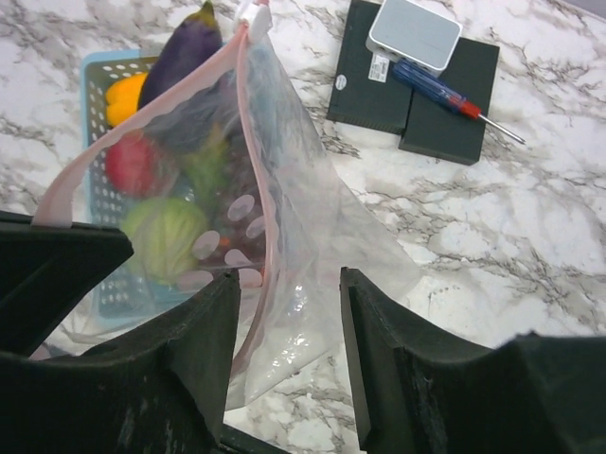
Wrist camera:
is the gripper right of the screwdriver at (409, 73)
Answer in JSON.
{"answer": false}
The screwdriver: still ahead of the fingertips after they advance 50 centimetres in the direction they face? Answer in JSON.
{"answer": false}
